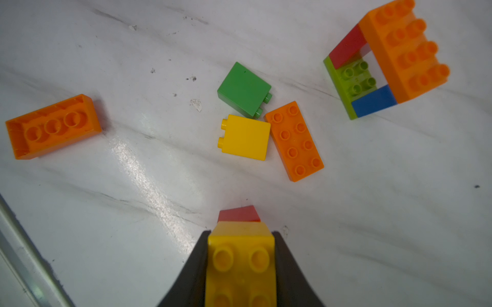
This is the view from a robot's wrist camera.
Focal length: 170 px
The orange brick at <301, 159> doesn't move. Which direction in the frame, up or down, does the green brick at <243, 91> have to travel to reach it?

down

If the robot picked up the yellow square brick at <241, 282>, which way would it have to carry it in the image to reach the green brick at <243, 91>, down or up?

up

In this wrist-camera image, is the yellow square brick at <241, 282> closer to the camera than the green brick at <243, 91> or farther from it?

closer

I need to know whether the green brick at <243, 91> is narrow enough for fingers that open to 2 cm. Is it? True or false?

false

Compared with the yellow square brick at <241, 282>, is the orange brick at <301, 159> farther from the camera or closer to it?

farther

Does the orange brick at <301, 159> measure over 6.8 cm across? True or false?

false

